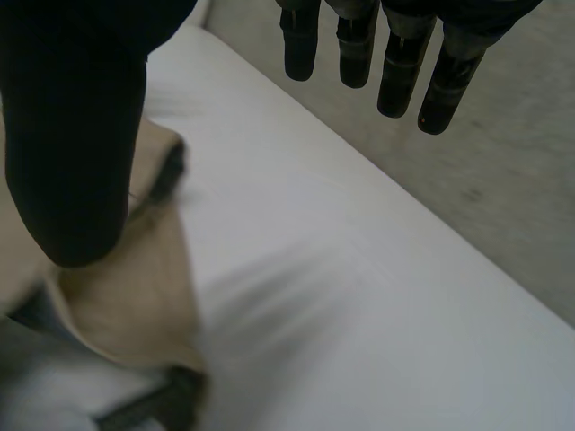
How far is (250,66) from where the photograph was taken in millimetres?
829

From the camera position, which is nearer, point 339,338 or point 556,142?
point 339,338

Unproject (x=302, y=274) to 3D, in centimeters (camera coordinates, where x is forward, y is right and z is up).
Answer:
(36.1, 1.8, -6.3)

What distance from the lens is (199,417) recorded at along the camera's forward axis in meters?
0.220

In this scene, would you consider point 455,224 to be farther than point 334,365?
Yes

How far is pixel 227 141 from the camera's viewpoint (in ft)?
1.650

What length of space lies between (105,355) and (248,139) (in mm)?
383

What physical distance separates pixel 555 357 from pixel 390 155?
415mm

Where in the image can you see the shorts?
[126,305]

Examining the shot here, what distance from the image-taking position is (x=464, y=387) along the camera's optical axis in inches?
13.46

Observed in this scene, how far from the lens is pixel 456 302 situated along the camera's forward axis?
1.492 feet

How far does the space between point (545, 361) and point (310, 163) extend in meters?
0.419

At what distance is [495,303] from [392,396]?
30.3cm

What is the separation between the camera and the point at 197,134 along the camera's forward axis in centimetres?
47.8

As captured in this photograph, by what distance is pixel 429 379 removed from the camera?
0.328 metres

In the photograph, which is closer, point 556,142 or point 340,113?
point 556,142

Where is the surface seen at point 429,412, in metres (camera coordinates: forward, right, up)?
(0.297, 0.123, -0.170)

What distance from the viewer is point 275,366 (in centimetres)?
26.9
